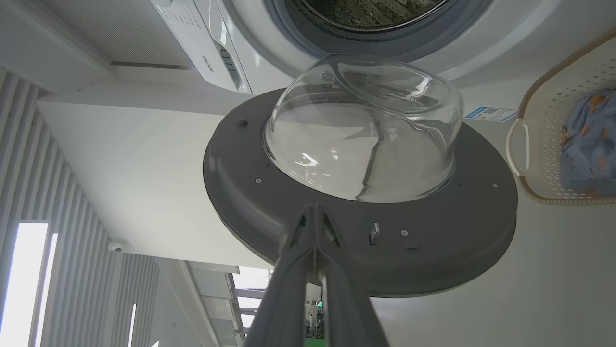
Between the spot at (532, 107) and the spot at (526, 15), the one that comes first in depth is the spot at (526, 15).
The camera sees the spot at (288, 13) at a depth of 39.5 centimetres.
In this image, the depth of the spot at (438, 59) is roughly 44.1 centimetres.
Measured from the camera, the spot at (258, 86) sits behind the spot at (514, 15) by 23.6 centimetres.
Measured from the camera, the spot at (554, 177) is 39.4 centimetres away.
The distance separating the spot at (258, 86) and the spot at (532, 107) is roughly 55.4 centimetres.
